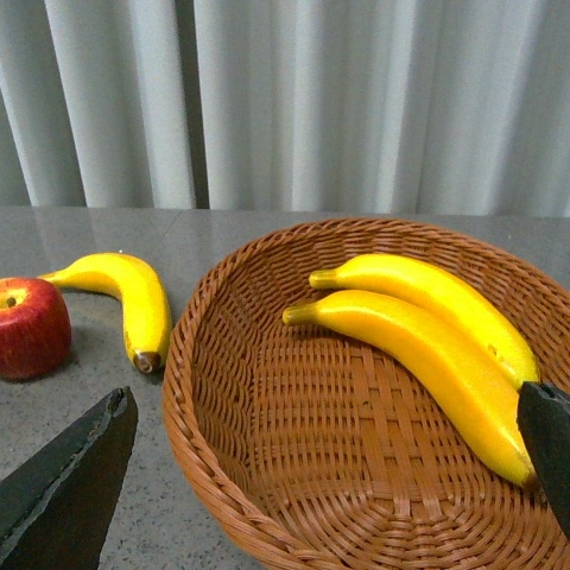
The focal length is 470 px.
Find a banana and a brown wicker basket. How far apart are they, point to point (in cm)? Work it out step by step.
Banana: pixel (423, 284), depth ≈ 36.7 cm
Brown wicker basket: pixel (317, 451), depth ≈ 27.4 cm
Gap in the image plane ≈ 13.4 cm
Depth gap = 36.7 - 27.4 = 9.3 cm
Distance = sqrt(gap in the image plane^2 + depth gap^2) = sqrt(13.4^2 + 9.3^2) = 16.3 cm
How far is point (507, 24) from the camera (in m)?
0.517
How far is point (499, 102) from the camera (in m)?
0.558
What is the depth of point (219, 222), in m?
0.603
